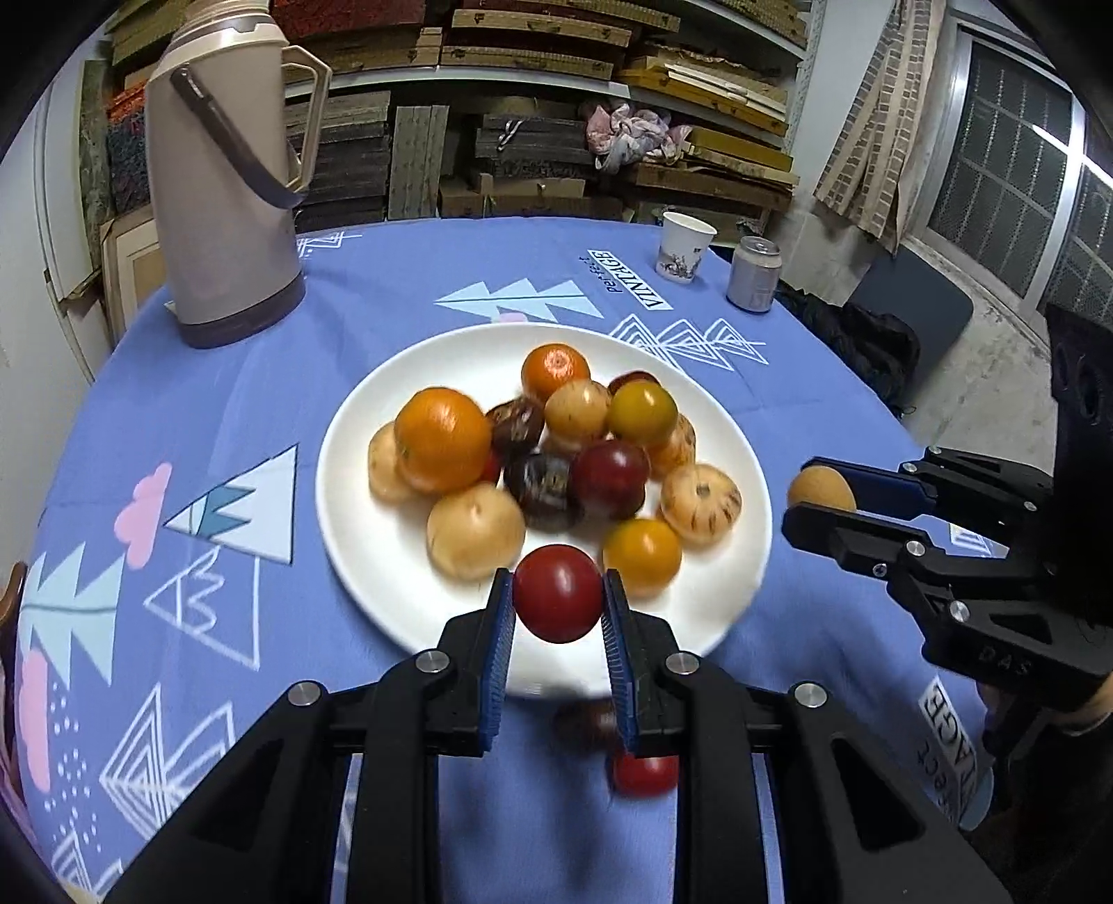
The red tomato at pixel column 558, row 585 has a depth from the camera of 109 millimetres.
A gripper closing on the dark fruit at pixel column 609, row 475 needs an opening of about 37 millimetres.
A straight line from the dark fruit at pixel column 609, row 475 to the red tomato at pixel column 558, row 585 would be 97 millimetres long.
